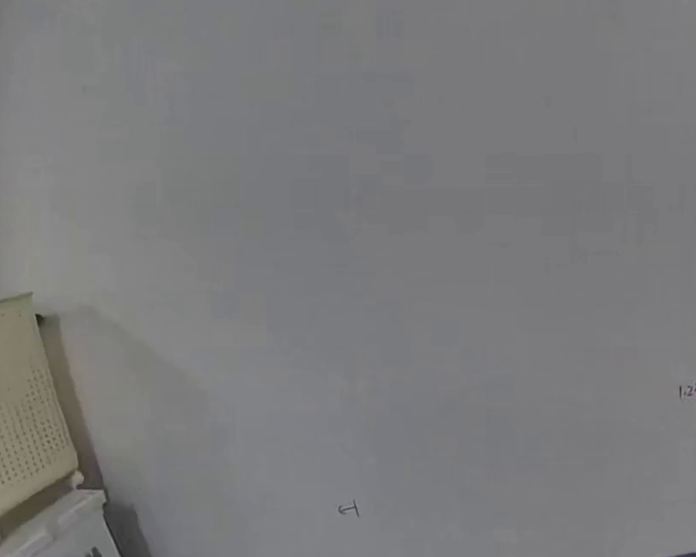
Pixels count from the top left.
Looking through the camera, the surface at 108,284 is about 1.040 metres away.
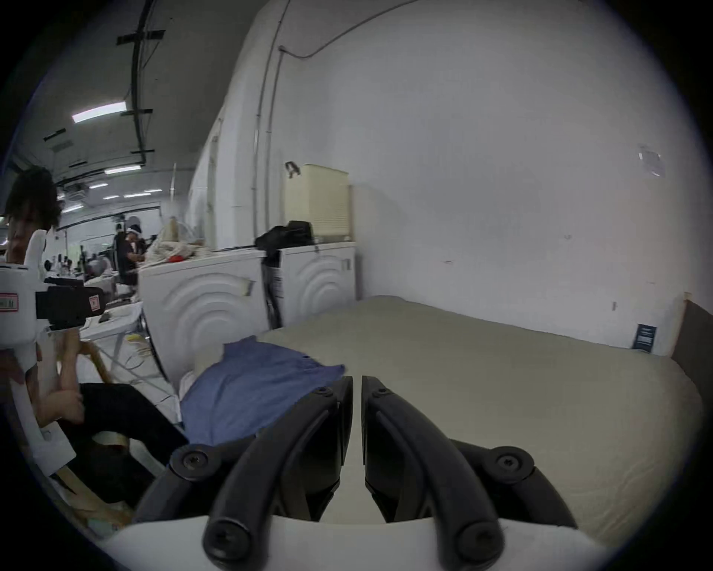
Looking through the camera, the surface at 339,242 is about 1.397 metres away.
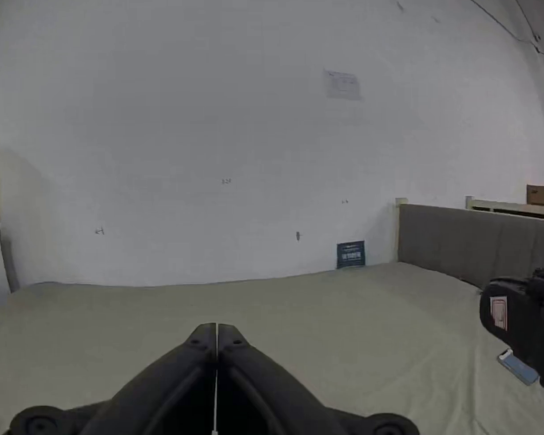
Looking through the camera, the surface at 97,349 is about 0.499 metres away.
